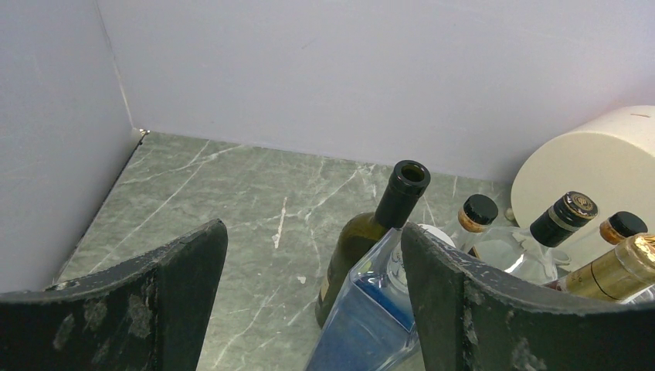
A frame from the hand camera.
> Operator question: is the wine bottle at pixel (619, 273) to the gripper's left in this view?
no
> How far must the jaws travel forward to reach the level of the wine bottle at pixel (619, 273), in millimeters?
about 12 mm
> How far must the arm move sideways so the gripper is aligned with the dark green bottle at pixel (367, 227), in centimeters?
4 cm to the right
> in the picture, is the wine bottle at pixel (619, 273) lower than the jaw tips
yes
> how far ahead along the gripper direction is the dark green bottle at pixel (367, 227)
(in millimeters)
about 87 mm
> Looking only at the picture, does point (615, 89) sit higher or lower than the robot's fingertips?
higher
